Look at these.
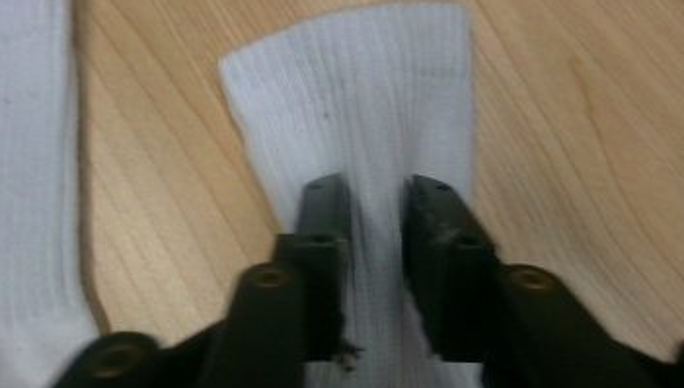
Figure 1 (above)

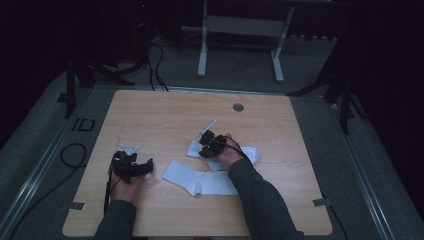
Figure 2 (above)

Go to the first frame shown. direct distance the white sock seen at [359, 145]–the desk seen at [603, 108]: 7.7 cm
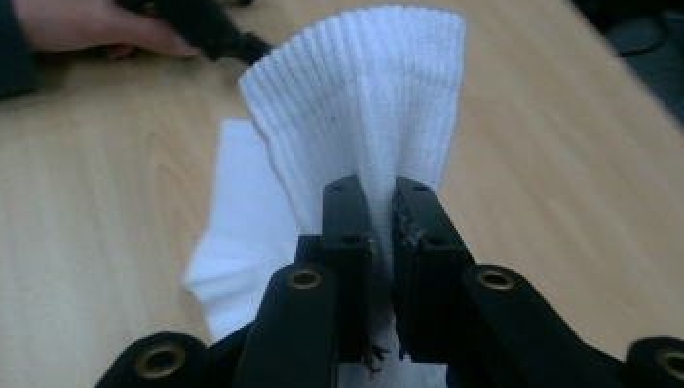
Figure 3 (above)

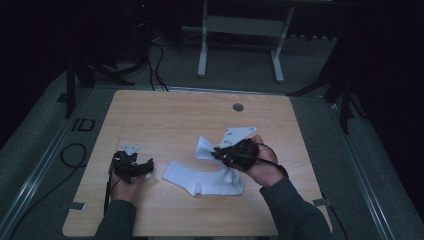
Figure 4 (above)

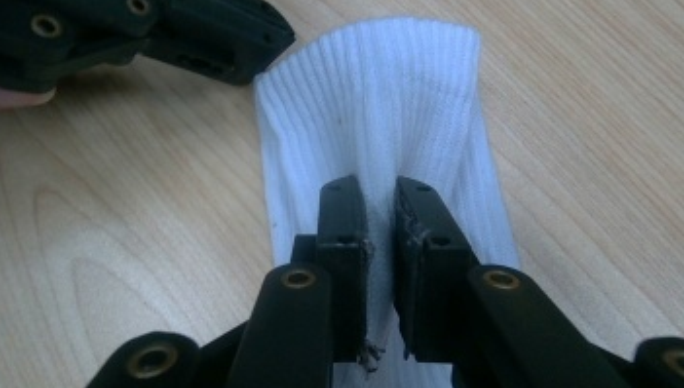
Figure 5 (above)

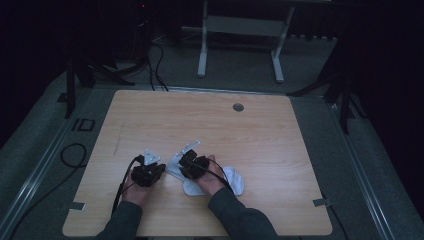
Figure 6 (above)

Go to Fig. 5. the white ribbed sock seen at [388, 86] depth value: 10.3 cm
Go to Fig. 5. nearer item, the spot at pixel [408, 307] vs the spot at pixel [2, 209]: the spot at pixel [408, 307]
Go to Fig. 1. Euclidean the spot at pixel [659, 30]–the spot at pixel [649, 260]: 6.9 cm
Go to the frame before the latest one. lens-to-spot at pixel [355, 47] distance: 10.2 cm
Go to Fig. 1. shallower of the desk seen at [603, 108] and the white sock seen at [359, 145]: the white sock
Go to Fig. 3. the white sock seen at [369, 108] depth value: 9.9 cm
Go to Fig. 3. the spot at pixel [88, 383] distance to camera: 23.2 cm
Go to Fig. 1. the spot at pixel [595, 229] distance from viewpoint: 11.6 cm
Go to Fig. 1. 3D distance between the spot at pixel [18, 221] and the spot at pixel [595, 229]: 15.5 cm
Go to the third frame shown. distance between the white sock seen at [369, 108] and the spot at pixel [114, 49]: 30.6 cm
